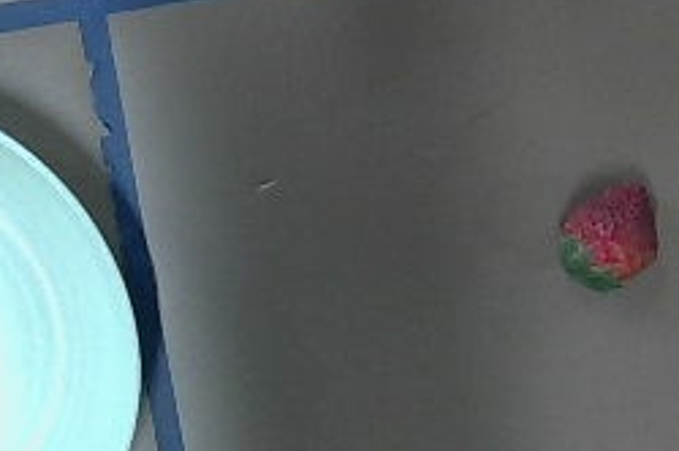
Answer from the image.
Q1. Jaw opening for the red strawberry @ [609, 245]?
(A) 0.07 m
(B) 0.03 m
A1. B

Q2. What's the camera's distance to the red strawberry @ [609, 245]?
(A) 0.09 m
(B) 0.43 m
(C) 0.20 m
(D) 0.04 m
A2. B

